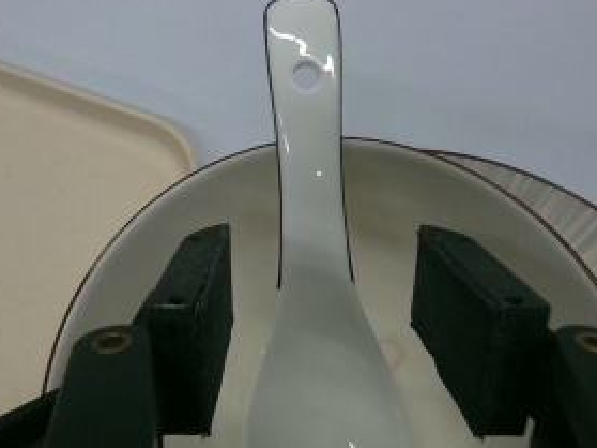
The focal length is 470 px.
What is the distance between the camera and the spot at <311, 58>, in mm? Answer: Depth: 91 mm.
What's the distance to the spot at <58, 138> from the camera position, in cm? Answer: The depth is 19.1 cm.
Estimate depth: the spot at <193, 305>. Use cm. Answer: Maybe 7.0 cm.
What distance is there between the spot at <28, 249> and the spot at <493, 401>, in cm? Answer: That's roughly 16.4 cm.
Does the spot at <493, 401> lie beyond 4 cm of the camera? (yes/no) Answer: Yes.
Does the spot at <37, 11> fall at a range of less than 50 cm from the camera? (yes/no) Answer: Yes.
